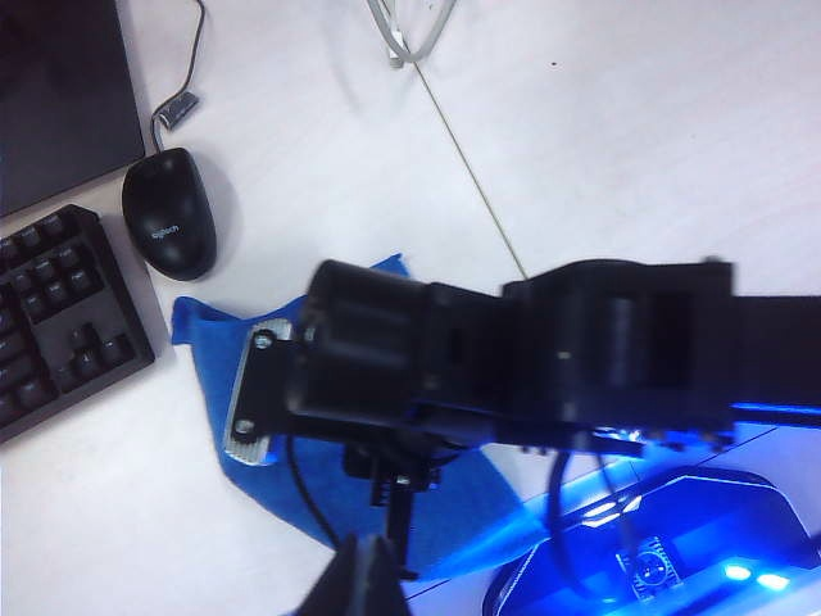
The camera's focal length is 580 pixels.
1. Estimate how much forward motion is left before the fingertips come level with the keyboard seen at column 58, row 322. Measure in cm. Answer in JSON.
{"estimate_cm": 30.5}
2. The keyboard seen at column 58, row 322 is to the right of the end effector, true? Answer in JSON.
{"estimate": false}
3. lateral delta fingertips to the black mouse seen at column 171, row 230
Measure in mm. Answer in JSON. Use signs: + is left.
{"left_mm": 180}
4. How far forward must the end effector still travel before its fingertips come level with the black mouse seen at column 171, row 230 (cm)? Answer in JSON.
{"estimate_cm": 34.3}
